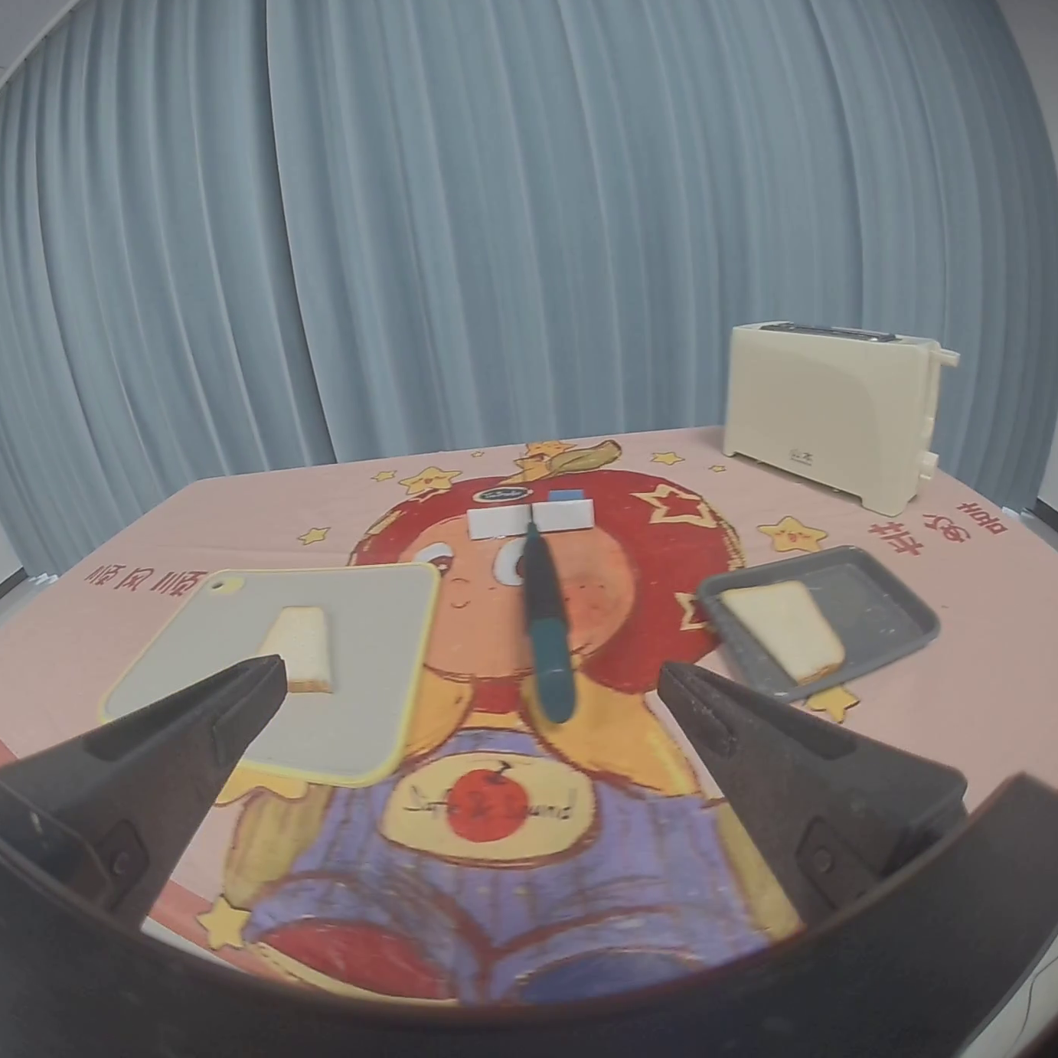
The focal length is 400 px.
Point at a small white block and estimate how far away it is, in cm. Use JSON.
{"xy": [569, 513], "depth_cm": 36.2}
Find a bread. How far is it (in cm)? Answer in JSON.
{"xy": [784, 618], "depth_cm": 20.5}
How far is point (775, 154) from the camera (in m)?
0.710
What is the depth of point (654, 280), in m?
0.914
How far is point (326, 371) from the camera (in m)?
1.055
